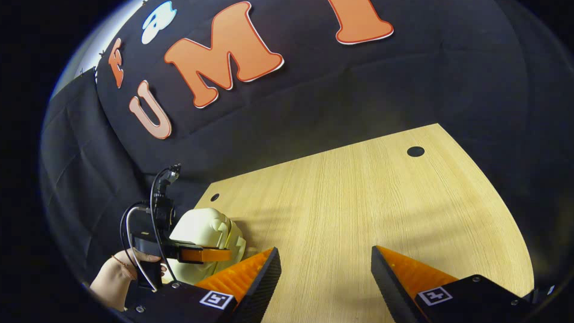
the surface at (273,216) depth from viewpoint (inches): 21.9
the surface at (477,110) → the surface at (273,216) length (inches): 31.3
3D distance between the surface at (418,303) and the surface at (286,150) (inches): 26.9
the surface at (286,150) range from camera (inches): 28.4
